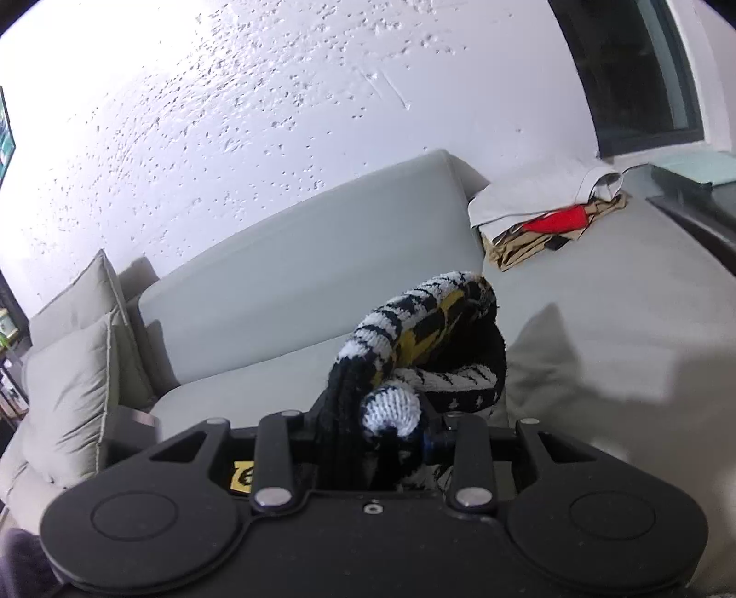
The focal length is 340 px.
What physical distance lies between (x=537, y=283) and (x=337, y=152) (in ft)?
1.605

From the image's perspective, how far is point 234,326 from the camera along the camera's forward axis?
0.718m

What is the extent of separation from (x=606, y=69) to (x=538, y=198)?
0.619m

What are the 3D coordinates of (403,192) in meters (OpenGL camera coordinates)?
(0.044, 0.223, -0.585)

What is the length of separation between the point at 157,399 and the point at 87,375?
235 millimetres

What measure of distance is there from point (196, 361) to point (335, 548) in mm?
855

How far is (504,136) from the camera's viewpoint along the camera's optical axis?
0.617m

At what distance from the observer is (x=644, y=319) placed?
27.2 cm

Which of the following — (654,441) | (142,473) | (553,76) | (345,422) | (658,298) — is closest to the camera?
(142,473)

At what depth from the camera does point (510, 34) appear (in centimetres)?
50.0

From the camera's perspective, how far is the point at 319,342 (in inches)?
26.62

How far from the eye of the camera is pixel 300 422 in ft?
0.306

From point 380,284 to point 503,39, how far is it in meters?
0.590

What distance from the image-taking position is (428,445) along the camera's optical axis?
86 millimetres

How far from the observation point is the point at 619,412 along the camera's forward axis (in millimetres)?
233

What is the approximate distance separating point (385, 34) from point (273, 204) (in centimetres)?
45.7

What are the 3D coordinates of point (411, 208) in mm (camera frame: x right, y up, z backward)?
(58, 193, -587)

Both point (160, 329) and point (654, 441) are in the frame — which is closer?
point (654, 441)

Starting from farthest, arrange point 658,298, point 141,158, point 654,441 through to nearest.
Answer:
point 141,158 > point 658,298 > point 654,441

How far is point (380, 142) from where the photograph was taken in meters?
0.651

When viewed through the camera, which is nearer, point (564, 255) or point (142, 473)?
point (142, 473)

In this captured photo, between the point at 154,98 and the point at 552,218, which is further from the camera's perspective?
the point at 154,98

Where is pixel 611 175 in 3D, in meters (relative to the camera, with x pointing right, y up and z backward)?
(0.338, 0.207, -0.388)
